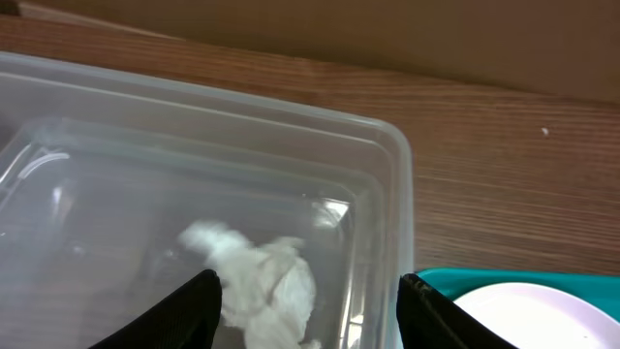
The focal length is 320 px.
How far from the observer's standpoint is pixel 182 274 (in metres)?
0.24

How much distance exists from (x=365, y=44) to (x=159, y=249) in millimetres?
260

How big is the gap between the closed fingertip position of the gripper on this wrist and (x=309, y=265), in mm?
155

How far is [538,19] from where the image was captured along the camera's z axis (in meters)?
0.25

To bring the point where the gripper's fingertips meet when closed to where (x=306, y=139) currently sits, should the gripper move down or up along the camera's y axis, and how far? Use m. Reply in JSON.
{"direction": "up", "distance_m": 0.057}

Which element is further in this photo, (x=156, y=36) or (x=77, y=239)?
(x=156, y=36)

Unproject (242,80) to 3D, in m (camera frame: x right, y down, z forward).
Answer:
(-0.070, -0.097, 0.322)

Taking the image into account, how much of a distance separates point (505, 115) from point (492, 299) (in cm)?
18.6

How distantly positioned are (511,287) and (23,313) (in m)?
0.35

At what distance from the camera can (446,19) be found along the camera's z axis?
0.27 m

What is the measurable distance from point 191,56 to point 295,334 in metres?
0.29

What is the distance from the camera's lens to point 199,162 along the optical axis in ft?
0.91

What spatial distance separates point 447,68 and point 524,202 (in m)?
0.15

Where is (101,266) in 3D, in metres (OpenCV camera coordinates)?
(-0.161, 0.069, 0.238)

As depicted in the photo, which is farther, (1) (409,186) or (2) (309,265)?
(2) (309,265)

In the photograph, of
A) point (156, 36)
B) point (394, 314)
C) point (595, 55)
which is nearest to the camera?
point (394, 314)

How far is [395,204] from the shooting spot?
161mm

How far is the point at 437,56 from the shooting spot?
303 mm

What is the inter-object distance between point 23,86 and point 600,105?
1.666ft

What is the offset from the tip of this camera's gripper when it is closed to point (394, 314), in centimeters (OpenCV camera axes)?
(3.7, 2.7, 4.2)

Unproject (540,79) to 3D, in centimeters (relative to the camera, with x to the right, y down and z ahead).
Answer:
(22.6, -9.4, 30.7)

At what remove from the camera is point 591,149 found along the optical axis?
0.990 feet

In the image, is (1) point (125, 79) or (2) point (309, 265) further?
(2) point (309, 265)

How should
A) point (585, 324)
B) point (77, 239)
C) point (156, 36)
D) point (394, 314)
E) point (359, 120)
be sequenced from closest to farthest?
point (394, 314), point (359, 120), point (585, 324), point (77, 239), point (156, 36)

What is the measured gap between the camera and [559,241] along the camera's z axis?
0.26 metres

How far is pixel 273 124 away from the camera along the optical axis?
0.20 meters

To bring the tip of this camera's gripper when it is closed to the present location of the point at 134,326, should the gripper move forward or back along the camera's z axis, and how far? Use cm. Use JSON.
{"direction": "back", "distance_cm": 3.4}
